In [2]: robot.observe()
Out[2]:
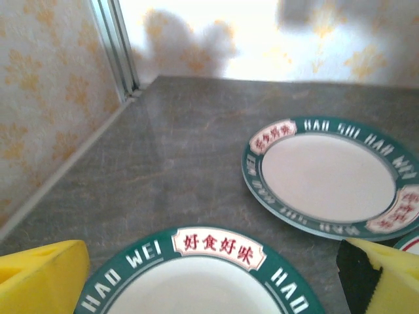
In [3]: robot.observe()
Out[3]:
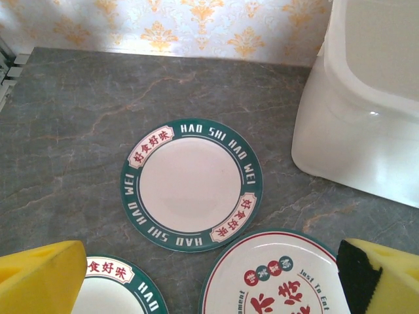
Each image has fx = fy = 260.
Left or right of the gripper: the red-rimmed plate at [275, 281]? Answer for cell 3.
Right.
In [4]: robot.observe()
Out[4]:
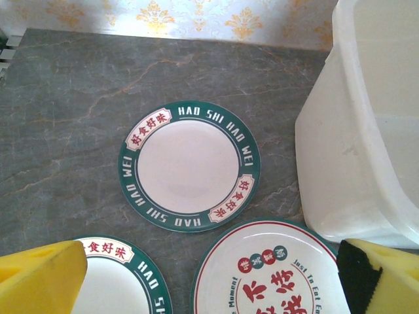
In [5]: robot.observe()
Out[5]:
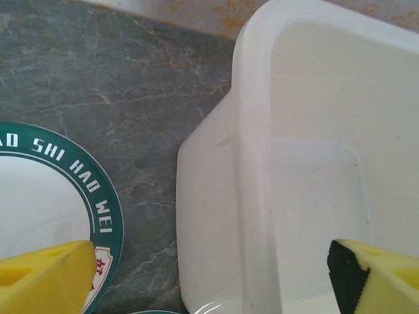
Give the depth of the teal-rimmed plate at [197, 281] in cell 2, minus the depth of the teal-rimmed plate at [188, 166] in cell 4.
-14.0 cm.
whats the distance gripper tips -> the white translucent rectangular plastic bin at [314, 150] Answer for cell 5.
29.0 cm.
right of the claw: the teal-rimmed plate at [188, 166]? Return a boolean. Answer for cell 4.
False
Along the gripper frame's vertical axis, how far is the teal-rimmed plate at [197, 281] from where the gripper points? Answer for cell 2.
10.1 cm down.
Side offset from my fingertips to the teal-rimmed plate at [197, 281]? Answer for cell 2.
1.0 cm left.
